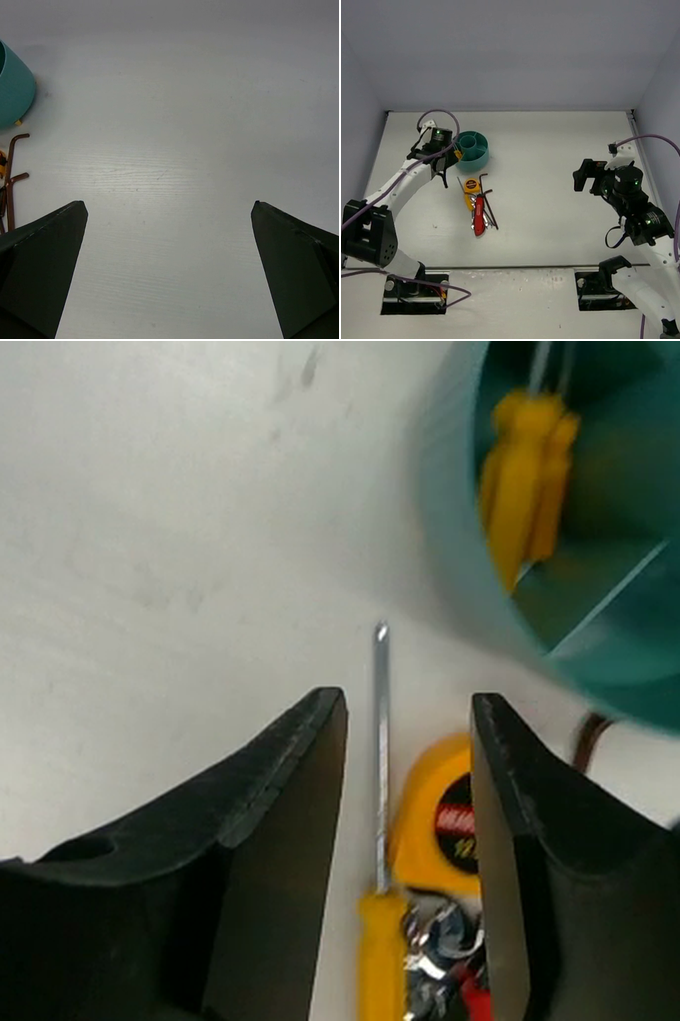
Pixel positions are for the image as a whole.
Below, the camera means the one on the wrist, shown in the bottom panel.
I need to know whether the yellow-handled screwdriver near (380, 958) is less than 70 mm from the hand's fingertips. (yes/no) no
